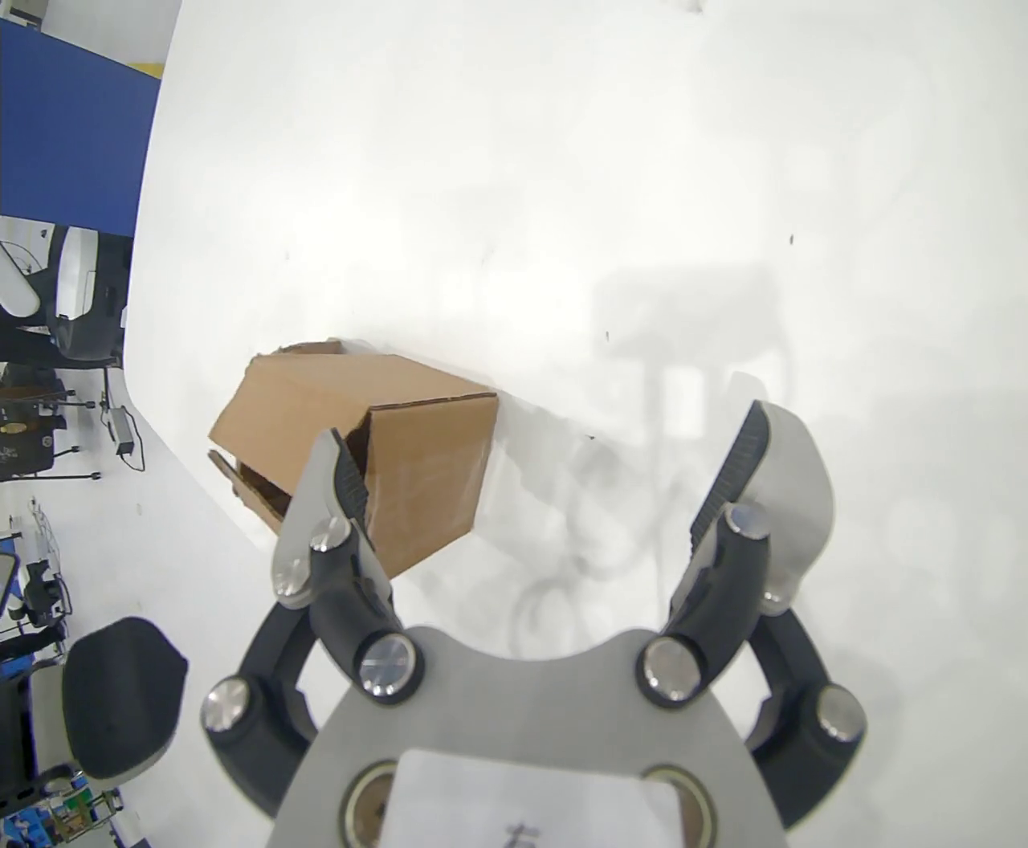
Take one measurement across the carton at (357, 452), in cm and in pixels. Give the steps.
True span ≈ 12.8 cm
Endpoints: (226, 406), (479, 496)
Span in the image = √((479 − 226)² + (496 − 406)²) = 269 px
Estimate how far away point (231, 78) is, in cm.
28.9
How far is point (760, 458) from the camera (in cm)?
8.5
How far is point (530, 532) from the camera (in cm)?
19.9
